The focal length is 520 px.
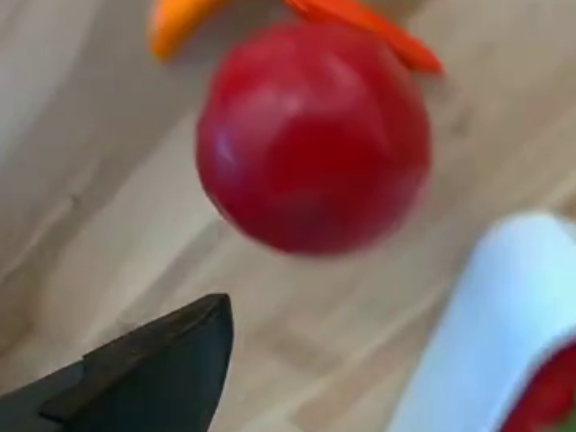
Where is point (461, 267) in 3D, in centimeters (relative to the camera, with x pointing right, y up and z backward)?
(7.0, -2.1, -20.2)

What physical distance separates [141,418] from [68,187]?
150 mm

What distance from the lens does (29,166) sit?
8.10 inches

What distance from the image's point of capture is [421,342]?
0.219 meters

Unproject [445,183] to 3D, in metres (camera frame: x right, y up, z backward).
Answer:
(0.059, 0.012, -0.188)

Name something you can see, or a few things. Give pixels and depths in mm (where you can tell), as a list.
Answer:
- round red toy fruit (313, 138): 131 mm
- white rounded plastic bin (501, 307)

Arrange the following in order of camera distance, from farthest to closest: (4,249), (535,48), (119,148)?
(4,249), (119,148), (535,48)

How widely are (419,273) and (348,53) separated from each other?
103 millimetres

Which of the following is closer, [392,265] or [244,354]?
[392,265]

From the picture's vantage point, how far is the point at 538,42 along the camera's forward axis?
164mm

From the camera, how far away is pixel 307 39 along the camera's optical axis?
0.135m

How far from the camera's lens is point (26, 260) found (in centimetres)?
22.3

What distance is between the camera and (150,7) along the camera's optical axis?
0.177 m

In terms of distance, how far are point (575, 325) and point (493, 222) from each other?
73 mm

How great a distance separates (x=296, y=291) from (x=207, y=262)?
0.121ft

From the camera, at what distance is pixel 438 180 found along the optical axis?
188 mm

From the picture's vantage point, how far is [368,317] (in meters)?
0.216

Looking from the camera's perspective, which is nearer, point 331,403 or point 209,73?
point 209,73
